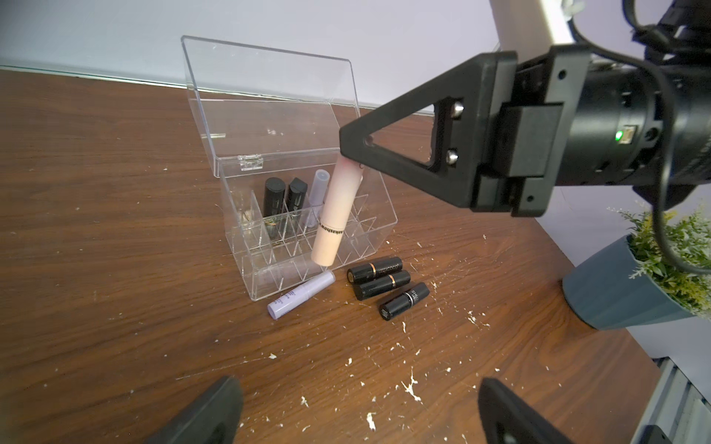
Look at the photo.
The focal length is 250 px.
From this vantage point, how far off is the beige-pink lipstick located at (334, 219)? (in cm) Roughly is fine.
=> 17cm
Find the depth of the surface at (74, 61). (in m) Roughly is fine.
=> 0.36m
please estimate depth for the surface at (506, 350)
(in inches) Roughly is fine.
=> 14in
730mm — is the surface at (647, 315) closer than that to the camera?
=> yep
